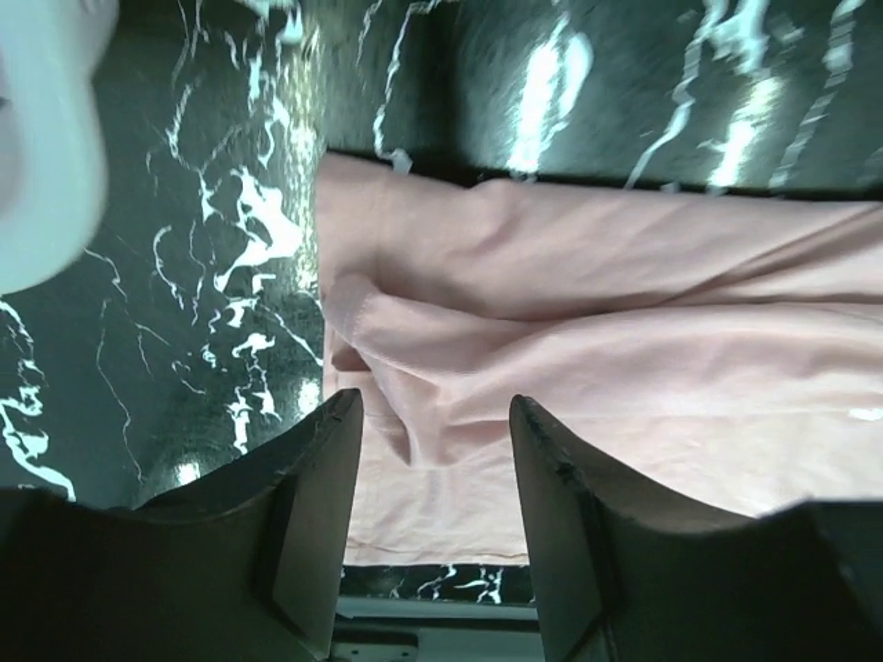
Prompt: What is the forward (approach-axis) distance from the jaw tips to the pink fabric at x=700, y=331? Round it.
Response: about 0.07m

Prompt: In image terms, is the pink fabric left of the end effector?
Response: nope

